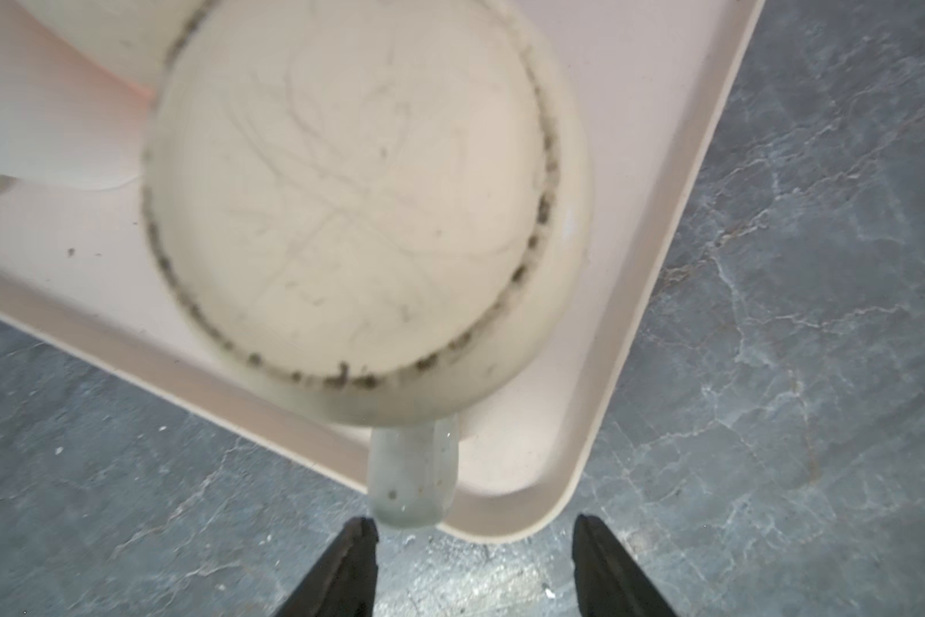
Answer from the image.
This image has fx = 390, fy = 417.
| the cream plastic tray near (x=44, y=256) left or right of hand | Left |
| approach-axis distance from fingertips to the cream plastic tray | 9.5 centimeters |
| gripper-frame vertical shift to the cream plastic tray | Up by 3.6 centimeters |
